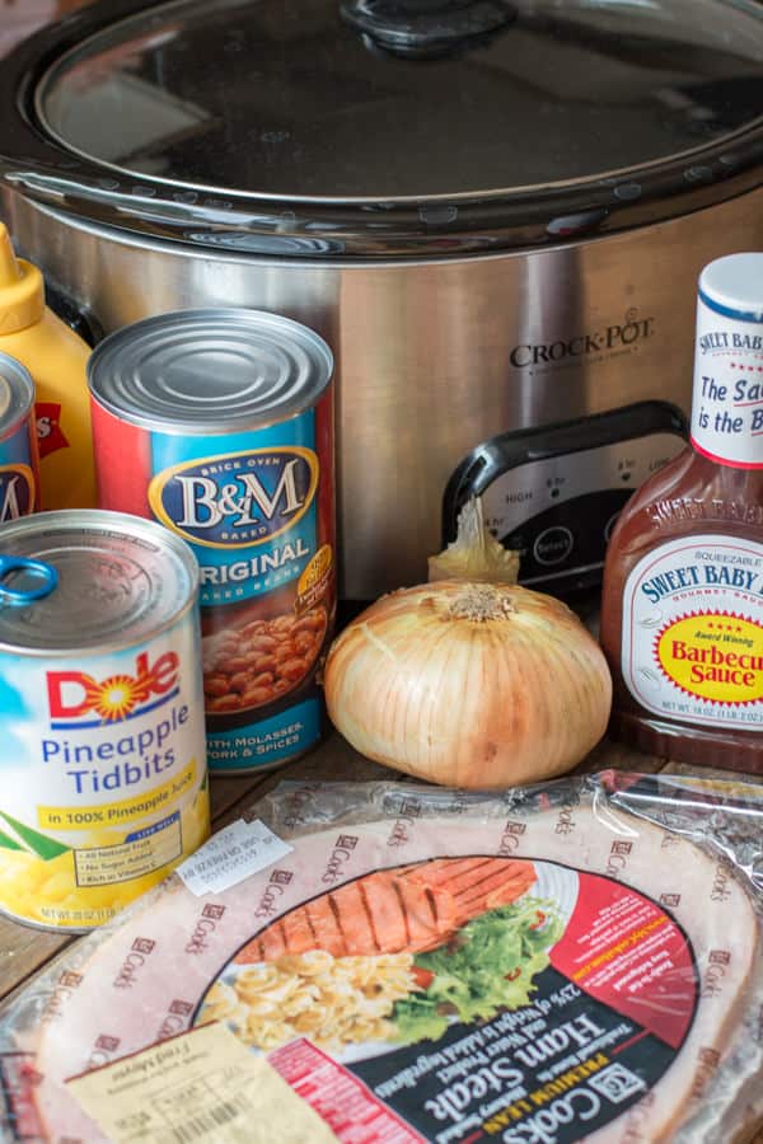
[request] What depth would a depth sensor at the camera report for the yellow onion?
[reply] Its depth is about 83.0 centimetres.
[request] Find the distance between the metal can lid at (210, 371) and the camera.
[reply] 84.6 centimetres, roughly.
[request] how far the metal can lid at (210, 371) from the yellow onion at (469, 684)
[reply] It comes to 14.3 centimetres.
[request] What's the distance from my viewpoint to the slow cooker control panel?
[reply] 90.3 centimetres from the camera.
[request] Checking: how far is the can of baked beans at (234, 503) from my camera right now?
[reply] Close to 81.2 centimetres.
